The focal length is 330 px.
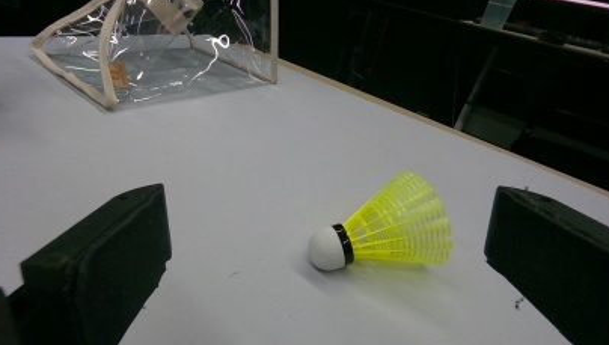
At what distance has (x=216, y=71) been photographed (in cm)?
50.2

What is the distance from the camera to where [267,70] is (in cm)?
50.9

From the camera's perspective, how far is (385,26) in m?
1.89

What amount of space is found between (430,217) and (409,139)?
0.771 ft

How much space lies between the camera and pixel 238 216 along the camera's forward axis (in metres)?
0.24

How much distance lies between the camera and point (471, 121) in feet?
5.16

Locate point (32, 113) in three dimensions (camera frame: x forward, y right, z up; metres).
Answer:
(0.303, -0.257, 0.055)

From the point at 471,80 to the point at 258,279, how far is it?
1726mm

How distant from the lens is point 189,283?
18.2 centimetres

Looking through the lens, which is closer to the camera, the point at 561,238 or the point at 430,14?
the point at 561,238

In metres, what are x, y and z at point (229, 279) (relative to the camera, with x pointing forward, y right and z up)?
(0.190, -0.044, -0.062)

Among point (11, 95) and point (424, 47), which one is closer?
point (11, 95)

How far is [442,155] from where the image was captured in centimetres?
38.7

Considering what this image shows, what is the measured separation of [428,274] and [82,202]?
0.790ft

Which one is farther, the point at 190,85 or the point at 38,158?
the point at 190,85

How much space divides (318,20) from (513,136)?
1.05 meters

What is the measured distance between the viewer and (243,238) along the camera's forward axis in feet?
0.72

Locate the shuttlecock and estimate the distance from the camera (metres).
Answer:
[388, 229], 0.196 metres
